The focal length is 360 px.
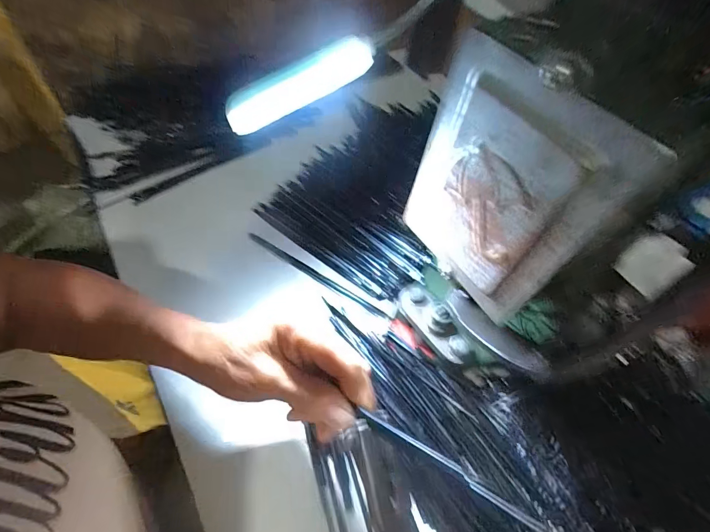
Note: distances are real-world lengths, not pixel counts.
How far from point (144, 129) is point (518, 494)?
593 mm

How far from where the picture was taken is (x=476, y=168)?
0.551 ft

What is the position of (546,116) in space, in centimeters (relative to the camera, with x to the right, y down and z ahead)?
(7.1, -5.6, 13.4)

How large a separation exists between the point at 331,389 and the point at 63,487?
15.0cm

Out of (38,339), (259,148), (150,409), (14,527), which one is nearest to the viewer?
(14,527)

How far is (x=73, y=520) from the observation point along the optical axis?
0.187 meters

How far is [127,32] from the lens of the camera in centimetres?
47.0

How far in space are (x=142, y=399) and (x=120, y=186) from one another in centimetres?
33.8

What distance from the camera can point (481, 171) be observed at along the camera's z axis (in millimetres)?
166

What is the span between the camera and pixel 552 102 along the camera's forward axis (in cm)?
13.1

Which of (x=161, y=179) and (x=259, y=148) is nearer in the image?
(x=161, y=179)

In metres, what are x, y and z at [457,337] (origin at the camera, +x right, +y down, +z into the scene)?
(0.089, 0.062, 0.313)

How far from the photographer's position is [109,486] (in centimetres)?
21.8

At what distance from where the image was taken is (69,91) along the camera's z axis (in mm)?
495

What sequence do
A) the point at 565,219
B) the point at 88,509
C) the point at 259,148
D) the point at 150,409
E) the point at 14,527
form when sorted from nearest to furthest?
the point at 565,219
the point at 14,527
the point at 88,509
the point at 259,148
the point at 150,409

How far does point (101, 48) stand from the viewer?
1.568 ft

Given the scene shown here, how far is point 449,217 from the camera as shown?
0.198 meters

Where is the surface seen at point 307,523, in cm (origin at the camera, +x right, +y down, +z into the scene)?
(-3.6, 19.4, 27.2)

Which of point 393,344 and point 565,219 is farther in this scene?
point 393,344

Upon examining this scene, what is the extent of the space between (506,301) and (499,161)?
76 millimetres

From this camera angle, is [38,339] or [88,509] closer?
[88,509]

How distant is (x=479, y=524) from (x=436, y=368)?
0.383ft

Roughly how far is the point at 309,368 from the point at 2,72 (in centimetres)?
152.1
